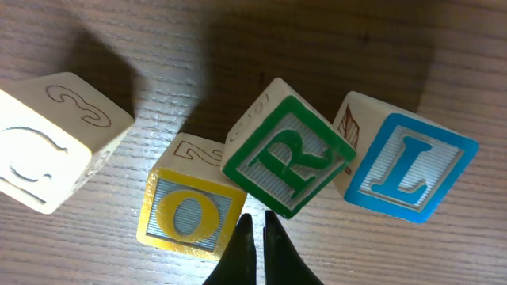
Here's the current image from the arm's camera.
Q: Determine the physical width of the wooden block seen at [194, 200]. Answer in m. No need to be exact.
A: roughly 0.03 meters
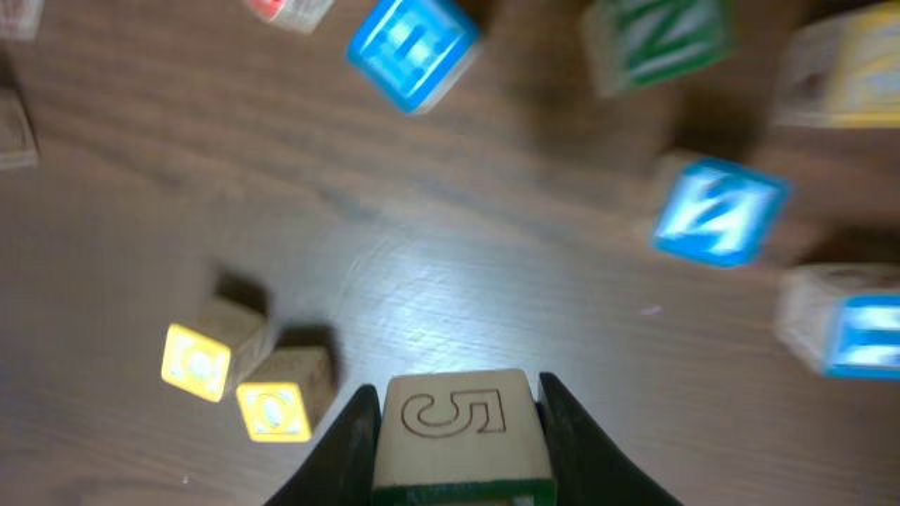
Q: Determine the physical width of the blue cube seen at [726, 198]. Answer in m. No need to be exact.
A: roughly 0.03 meters
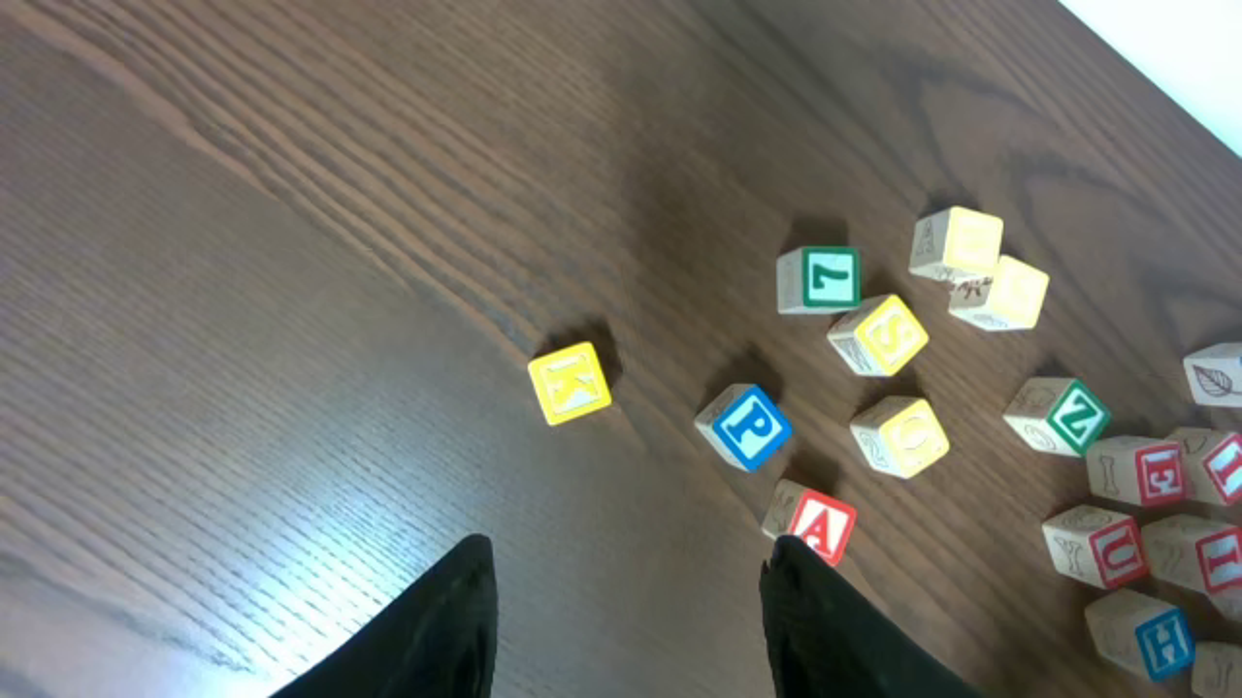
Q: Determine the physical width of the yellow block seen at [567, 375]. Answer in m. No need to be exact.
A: roughly 0.03 meters
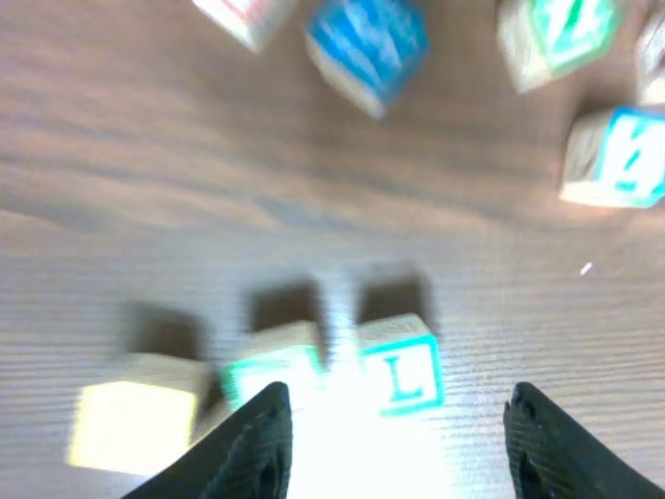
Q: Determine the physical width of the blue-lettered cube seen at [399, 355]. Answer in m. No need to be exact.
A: roughly 0.03 meters
